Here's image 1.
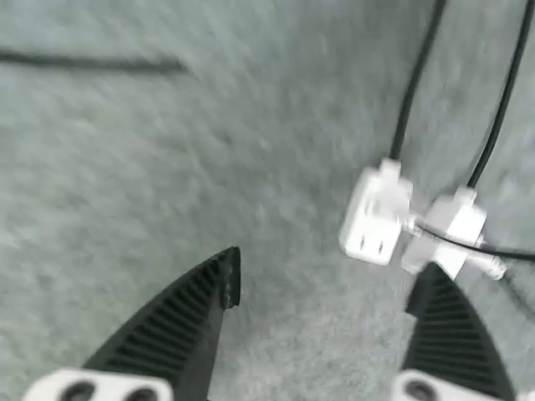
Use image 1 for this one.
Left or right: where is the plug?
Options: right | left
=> right
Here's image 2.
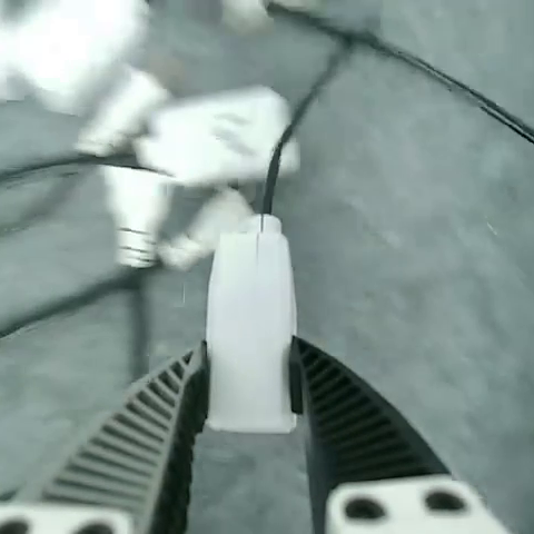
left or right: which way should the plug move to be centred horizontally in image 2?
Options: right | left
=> right
